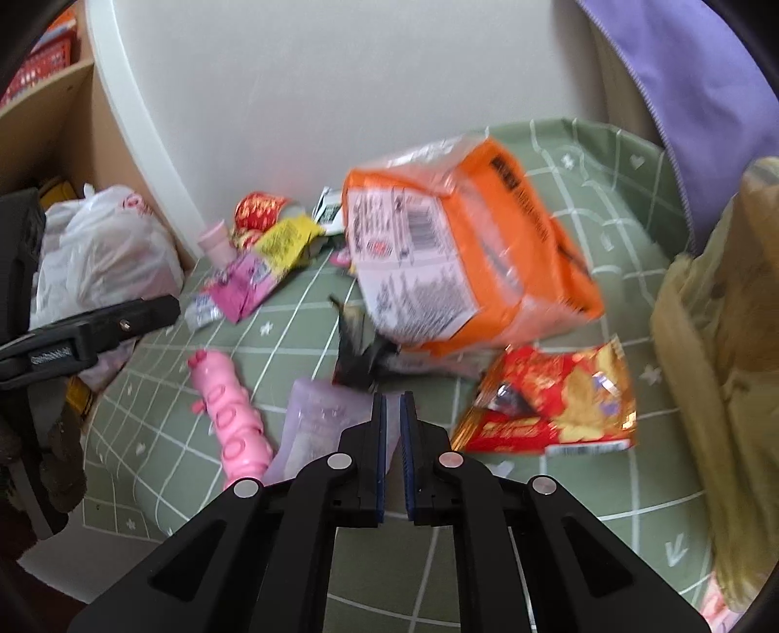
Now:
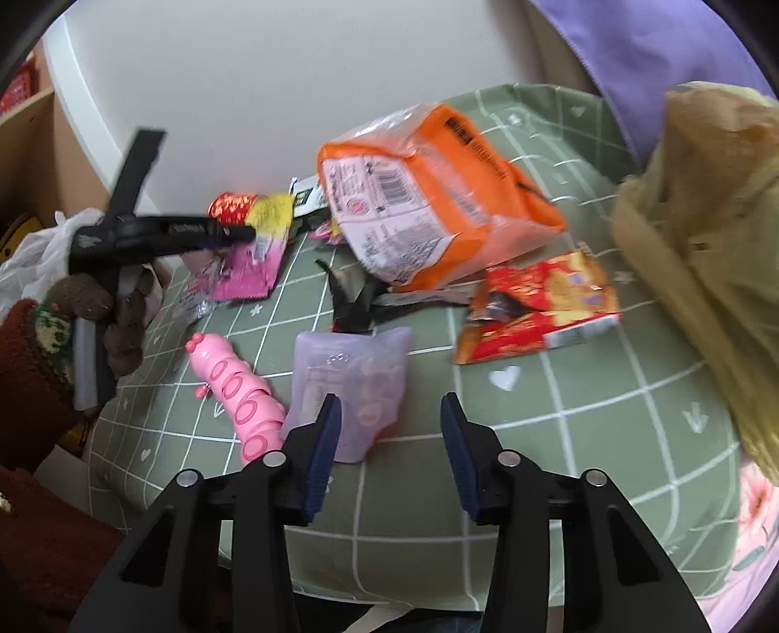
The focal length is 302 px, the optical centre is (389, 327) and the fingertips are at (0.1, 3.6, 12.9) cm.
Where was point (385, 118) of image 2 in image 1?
[424, 147]
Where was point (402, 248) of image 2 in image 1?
[416, 313]
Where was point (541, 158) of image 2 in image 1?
[589, 215]
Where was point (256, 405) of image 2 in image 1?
[244, 445]
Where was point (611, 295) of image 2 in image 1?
[630, 403]
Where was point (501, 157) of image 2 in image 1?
[546, 211]
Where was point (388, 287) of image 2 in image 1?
[397, 347]
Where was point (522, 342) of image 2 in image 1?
[522, 447]
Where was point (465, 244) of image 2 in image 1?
[484, 324]
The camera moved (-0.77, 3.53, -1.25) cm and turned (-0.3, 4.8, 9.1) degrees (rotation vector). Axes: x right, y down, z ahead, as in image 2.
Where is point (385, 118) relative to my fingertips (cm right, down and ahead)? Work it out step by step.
In image 1: (424, 147)
Lens distortion: too large to triangulate
Depth ≈ 19.4 cm
Right of the camera ≈ -0.3 cm
Down from the camera ≈ -16.2 cm
Offset = (right, down, depth) - fingertips = (-0.3, -16.2, 19.4) - (0.1, 3.6, 12.9) = (-0.4, -19.8, 6.5) cm
Between the fingers? no
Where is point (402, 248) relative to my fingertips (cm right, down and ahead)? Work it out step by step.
In image 1: (416, 313)
Lens distortion: small
Without the rotation = (416, 313) rotated by (0.3, -4.8, -9.1) degrees = (388, 309)
Shift in y = 309 - 248 = 61 px
Pixels from centre = 309 - 327 = -18 px
Depth = (focal length * move down - pixels from centre * move ahead) / shift = (302 * 3.53 - (-18) * (-1.25)) / 61 = (1066.06 - 22.5) / 61 = 1043.56 / 61 = 17.1 cm
Right of the camera = (x - centre x) * depth / focal length = (402 - 389) * 17.1 / 302 = 0.7 cm
Down from the camera = (y - centre y) * depth / focal length = (248 - 327) * 17.1 / 302 = -4.5 cm
Offset = (right, down, depth) - fingertips = (0.7, -4.5, 17.1) - (0.1, 3.6, 12.9) = (0.6, -8.1, 4.2) cm
Between the fingers? no
